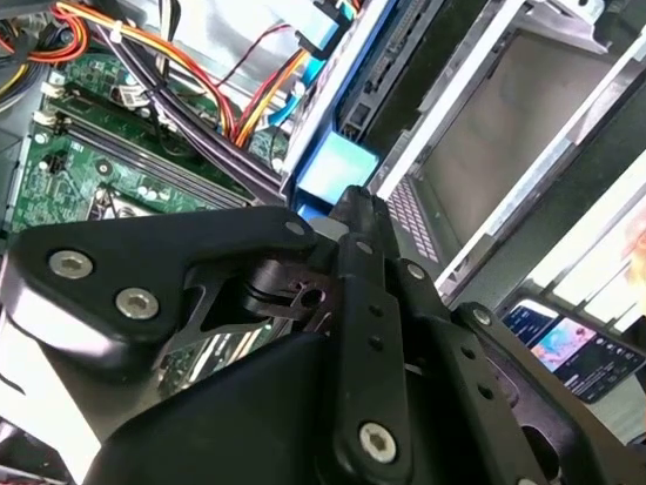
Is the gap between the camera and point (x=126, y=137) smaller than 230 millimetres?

No.

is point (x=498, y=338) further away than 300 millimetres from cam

No.

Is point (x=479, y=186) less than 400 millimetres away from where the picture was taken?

Yes.

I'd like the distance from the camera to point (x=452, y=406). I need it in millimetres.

82

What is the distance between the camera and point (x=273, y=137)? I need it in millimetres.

315

